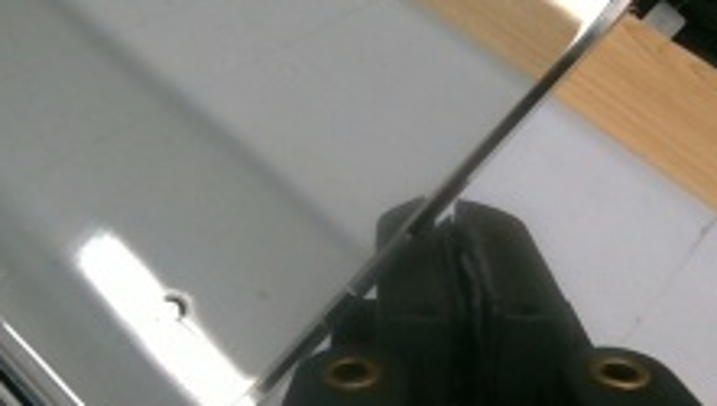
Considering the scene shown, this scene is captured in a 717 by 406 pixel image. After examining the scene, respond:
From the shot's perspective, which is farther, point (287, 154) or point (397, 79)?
point (397, 79)

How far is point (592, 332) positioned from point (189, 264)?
3.61 inches

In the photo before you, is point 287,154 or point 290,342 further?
point 287,154

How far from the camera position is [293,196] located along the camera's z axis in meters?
0.171

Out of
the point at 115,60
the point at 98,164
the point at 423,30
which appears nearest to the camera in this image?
the point at 98,164

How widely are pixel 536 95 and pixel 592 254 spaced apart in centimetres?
5.8

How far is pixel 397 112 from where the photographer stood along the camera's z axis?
196mm

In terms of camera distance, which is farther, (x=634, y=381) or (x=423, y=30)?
(x=423, y=30)

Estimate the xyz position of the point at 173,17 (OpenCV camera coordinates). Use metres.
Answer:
(-0.052, -0.052, 0.206)

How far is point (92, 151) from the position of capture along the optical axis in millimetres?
169

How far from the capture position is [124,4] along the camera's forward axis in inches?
8.12

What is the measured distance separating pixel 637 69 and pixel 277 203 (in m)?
0.161

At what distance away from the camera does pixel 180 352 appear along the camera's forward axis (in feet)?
0.459

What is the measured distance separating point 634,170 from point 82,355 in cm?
14.9

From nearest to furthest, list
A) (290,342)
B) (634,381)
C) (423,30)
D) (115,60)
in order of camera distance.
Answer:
(634,381) < (290,342) < (115,60) < (423,30)

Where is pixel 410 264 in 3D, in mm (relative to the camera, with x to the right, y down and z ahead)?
(7, 8, 92)

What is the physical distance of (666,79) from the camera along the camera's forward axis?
0.853 ft

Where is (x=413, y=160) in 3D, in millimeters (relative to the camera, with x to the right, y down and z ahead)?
(15, -11, 185)

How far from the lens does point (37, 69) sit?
0.184 m

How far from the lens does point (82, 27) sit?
0.644 feet

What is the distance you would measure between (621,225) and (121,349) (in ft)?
0.412

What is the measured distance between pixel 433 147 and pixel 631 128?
88 mm

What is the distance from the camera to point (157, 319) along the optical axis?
144 mm
